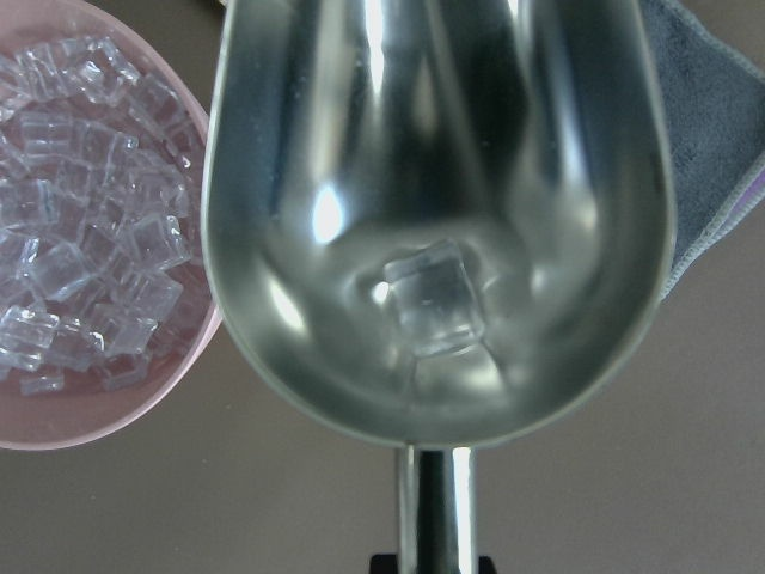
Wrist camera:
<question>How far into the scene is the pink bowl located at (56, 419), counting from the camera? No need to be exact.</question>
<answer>About 10in</answer>
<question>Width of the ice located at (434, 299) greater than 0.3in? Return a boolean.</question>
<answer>True</answer>
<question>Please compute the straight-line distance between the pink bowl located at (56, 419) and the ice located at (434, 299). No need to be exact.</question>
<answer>About 9in</answer>
